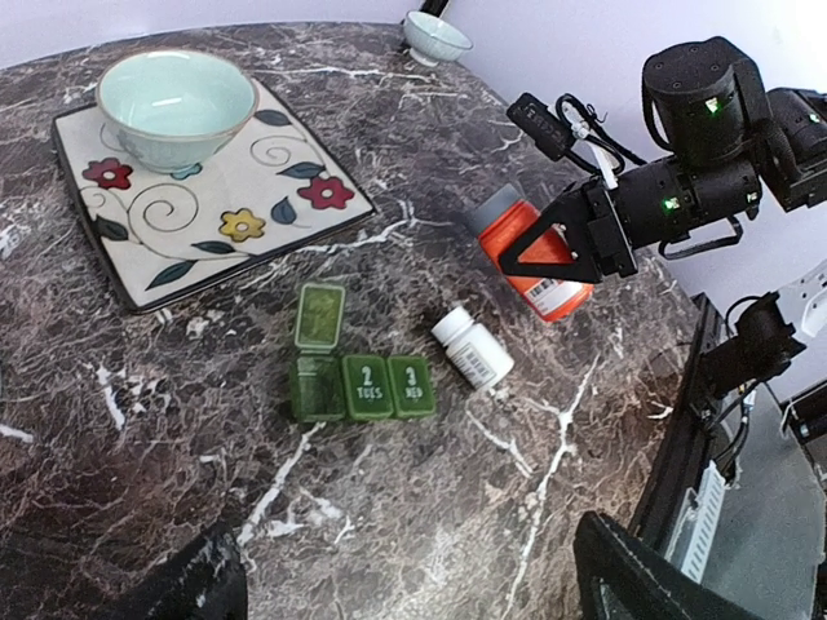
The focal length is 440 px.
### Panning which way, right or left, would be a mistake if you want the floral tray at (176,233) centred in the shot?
Right

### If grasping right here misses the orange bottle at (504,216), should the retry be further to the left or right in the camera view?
Right

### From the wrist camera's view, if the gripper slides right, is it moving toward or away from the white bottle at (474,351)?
Toward

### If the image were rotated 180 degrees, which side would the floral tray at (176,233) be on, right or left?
Right

